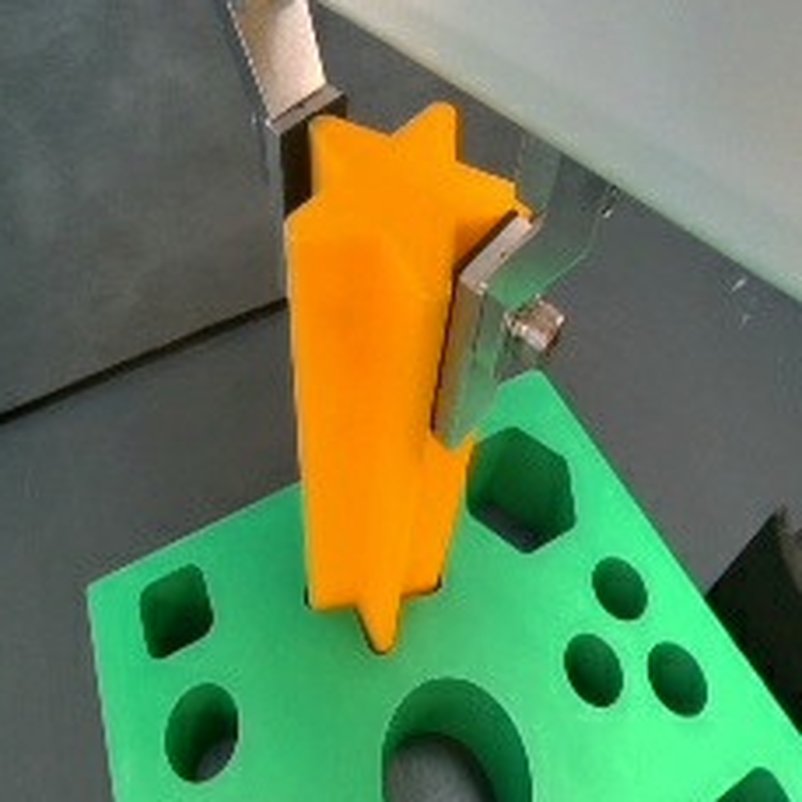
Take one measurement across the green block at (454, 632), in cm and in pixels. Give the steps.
Physical size ~ 25.4 cm
Opposite edges: (92, 632), (723, 632)
Apparent size = 723 - 92 = 631 px
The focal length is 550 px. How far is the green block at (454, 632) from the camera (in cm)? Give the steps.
Distance from the camera = focal length * physical size / apparent size = 550 * 25.4 / 631 = 22.1 cm
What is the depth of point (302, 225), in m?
0.116
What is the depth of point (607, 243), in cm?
42.6
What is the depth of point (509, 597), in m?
0.227
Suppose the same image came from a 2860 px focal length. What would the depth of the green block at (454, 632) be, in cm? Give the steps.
Distance from the camera = focal length * physical size / apparent size = 2860 * 25.4 / 631 = 115.1 cm
